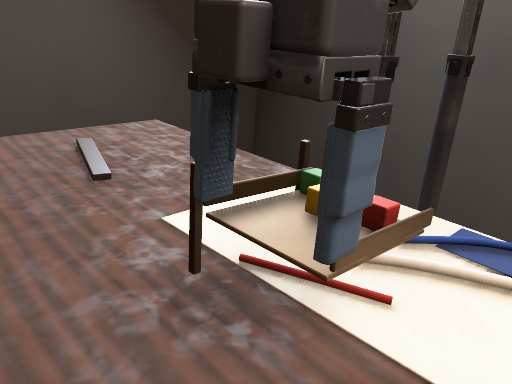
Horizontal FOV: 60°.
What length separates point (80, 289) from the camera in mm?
499

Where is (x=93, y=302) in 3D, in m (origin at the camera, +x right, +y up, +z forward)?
(-0.176, -0.120, 0.479)

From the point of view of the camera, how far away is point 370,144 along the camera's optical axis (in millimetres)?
215

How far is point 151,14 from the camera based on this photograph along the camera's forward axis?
2.42 metres

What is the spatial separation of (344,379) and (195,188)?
233 mm

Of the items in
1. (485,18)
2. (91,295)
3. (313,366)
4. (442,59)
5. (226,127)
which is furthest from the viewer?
(442,59)

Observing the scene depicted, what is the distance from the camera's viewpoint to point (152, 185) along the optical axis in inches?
32.12

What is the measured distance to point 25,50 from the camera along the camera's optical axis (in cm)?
204.2

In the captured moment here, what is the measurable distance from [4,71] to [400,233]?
2144mm

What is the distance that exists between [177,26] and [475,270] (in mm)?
2377

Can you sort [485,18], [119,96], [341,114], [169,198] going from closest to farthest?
[341,114]
[169,198]
[485,18]
[119,96]

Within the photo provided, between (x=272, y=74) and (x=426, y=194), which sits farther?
(x=426, y=194)

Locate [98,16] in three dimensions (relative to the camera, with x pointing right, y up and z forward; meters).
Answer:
(-0.793, 0.883, 2.228)

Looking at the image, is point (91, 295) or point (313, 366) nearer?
point (313, 366)

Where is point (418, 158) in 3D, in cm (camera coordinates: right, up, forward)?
(88.7, 18.3, 241.7)

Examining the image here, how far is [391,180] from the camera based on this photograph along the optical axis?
8.402 feet

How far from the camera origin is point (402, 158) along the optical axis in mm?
2484

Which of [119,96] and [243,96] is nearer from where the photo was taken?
[119,96]

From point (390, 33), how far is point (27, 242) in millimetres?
733

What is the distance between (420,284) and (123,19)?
87.91 inches

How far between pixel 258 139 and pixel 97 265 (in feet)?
9.08

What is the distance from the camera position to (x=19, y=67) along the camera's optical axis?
204.6 cm

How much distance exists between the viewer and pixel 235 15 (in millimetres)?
195
